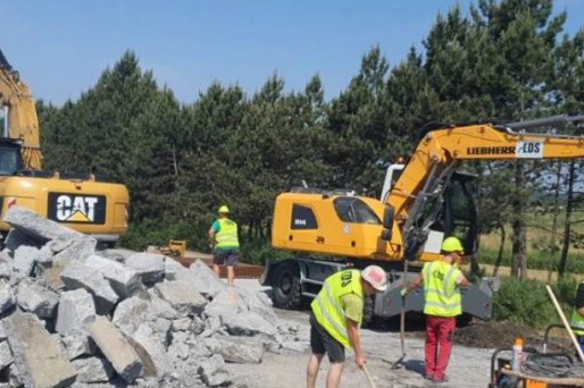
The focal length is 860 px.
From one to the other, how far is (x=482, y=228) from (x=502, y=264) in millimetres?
11616

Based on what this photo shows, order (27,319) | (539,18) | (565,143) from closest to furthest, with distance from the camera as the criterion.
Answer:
(27,319) → (565,143) → (539,18)

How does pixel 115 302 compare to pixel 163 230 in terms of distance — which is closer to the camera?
pixel 115 302

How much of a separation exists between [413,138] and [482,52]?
10.4 ft

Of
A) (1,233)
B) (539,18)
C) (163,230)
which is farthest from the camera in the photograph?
(163,230)

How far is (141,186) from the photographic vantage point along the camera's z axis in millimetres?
35998

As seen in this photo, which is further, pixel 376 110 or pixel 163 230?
pixel 163 230

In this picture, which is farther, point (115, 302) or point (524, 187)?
point (524, 187)

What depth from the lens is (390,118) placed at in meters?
25.1

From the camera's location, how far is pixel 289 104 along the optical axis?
30870mm

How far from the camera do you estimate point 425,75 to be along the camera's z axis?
25.2 meters

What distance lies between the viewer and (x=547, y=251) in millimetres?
26433

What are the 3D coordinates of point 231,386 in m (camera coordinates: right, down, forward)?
(-0.67, 2.12, 9.42)

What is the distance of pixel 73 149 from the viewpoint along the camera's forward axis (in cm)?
4608

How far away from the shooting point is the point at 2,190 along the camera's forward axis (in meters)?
18.4

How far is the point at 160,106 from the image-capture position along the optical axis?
122ft

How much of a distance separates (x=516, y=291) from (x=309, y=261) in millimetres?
4009

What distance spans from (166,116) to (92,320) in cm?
2598

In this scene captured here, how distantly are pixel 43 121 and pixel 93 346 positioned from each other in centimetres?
4703

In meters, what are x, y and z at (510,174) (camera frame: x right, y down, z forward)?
(5.78, -0.53, 22.54)

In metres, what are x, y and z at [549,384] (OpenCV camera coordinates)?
(1.94, 1.43, 6.39)

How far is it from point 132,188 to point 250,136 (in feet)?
26.6

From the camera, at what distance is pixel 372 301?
14480 mm
